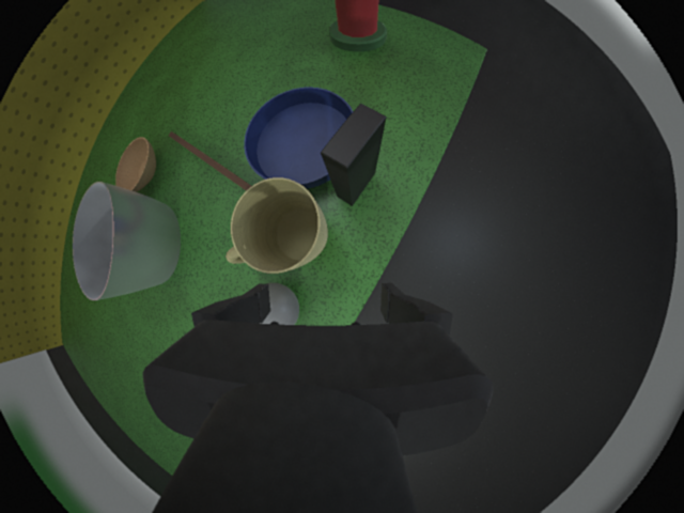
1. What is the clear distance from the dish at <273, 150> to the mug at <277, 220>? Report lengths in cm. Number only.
1.4
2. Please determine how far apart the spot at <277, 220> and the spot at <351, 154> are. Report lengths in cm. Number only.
14.2
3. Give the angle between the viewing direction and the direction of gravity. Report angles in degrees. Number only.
4
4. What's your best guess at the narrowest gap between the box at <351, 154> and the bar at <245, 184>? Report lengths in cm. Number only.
6.9
